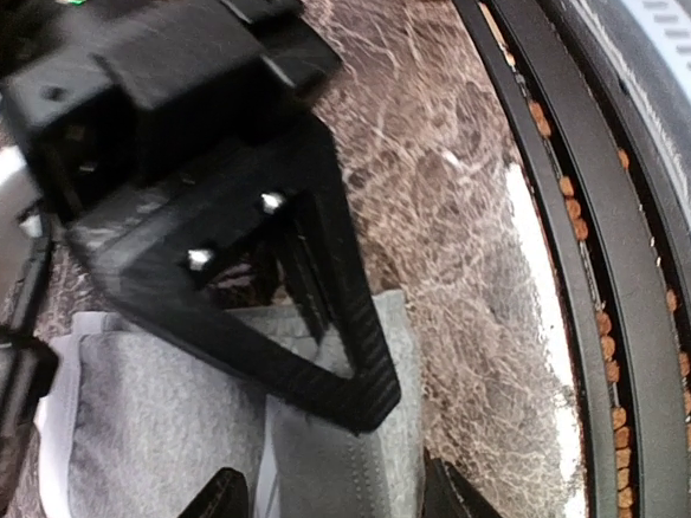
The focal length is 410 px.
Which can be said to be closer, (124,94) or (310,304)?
(124,94)

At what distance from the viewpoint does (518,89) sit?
0.489 feet

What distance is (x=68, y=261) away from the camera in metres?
0.188

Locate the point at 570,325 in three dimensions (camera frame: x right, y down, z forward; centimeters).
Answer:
(7.5, 2.2, 12.0)

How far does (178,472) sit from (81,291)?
10.8 centimetres

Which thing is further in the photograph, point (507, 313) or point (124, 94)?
point (507, 313)

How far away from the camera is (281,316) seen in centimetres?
13.7

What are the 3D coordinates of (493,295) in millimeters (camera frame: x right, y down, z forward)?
(50, 12, 129)

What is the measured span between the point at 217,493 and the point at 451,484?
2.00 inches

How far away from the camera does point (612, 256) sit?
0.122 metres

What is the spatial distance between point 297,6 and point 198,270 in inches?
2.28

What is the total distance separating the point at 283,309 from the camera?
138 mm

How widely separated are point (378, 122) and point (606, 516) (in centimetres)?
17.1

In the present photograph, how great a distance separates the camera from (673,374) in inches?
4.09

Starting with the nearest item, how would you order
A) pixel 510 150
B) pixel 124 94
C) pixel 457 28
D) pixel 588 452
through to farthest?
1. pixel 124 94
2. pixel 588 452
3. pixel 510 150
4. pixel 457 28

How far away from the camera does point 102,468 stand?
0.141 meters

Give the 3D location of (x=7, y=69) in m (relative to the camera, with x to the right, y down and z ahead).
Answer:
(-0.087, -0.051, 0.072)

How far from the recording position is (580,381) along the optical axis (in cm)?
11.3

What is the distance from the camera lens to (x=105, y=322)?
0.161 meters

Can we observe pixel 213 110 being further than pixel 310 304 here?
No

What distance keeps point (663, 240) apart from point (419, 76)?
119 millimetres

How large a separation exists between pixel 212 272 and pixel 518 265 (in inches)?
3.92

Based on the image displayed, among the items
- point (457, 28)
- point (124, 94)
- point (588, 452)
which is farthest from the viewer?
point (457, 28)
